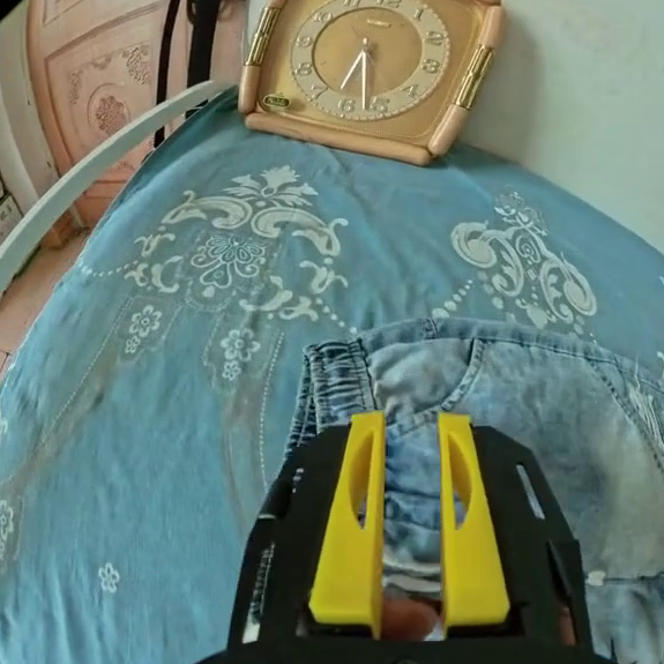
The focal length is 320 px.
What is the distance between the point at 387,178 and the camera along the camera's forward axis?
54.6 centimetres

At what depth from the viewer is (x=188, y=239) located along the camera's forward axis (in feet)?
1.433

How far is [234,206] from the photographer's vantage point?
480 mm

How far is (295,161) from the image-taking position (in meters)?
0.559

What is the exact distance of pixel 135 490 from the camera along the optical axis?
0.256 m

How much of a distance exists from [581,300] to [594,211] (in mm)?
376

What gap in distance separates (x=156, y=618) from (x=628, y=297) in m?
0.839

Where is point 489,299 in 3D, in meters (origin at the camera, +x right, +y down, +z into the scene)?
(0.205, -0.052, 0.407)

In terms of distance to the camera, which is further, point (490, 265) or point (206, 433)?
point (490, 265)

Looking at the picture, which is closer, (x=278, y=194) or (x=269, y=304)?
(x=269, y=304)

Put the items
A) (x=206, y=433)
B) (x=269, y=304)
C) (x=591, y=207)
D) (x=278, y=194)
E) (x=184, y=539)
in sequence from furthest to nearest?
(x=591, y=207) > (x=278, y=194) > (x=269, y=304) > (x=206, y=433) > (x=184, y=539)

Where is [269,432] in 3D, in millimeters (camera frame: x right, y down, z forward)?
(-60, 90, 293)

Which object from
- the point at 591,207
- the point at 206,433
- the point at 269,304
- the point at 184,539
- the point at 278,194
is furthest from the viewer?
the point at 591,207

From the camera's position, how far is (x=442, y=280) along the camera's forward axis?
418mm

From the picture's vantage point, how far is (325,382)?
29.6 centimetres

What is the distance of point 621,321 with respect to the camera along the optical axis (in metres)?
0.421

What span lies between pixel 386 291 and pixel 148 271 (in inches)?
12.03

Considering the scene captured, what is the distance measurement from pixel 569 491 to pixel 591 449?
3.05 inches

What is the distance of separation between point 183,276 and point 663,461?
0.708 m

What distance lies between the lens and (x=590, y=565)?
19.3 centimetres

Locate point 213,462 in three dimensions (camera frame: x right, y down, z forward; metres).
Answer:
(-0.113, 0.110, 0.274)

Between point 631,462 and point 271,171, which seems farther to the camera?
point 271,171

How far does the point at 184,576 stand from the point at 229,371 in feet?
0.648
